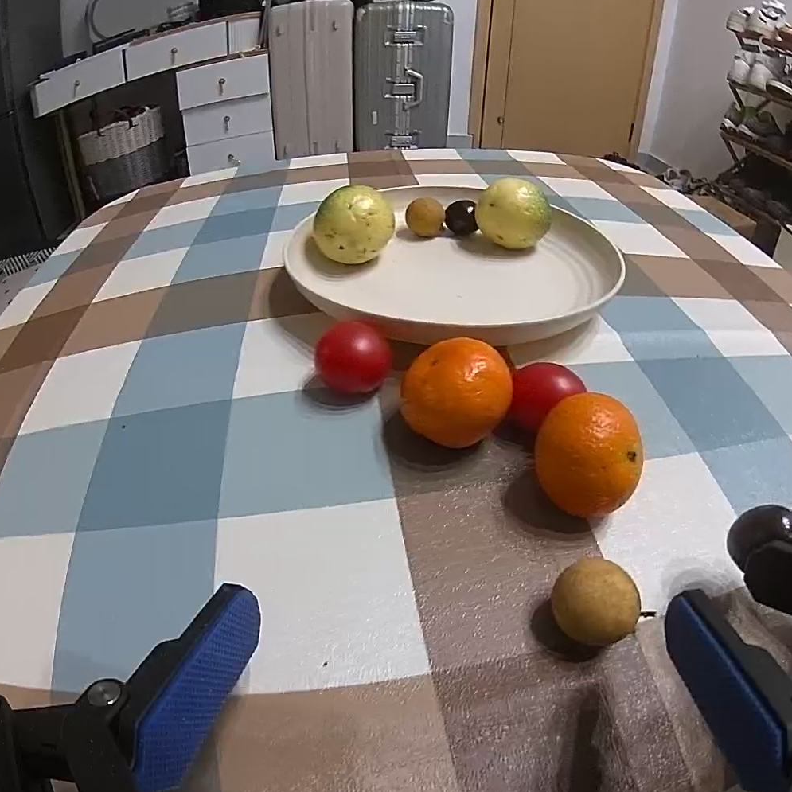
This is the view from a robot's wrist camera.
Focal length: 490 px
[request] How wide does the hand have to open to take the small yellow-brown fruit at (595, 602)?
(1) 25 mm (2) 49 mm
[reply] (1)
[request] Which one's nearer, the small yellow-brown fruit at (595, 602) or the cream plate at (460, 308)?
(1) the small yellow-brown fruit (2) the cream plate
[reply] (1)
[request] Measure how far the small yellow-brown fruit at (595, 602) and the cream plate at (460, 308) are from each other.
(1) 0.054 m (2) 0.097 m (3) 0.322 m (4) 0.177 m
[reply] (4)
